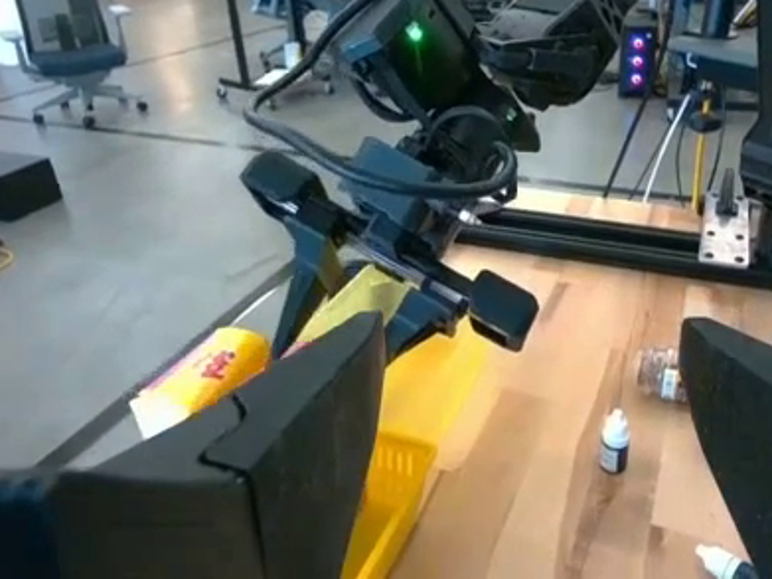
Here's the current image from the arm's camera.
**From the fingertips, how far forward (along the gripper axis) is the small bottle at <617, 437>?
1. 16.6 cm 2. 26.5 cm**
2.

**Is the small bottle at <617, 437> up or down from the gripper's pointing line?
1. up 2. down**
2.

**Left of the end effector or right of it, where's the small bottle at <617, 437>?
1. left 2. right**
2.

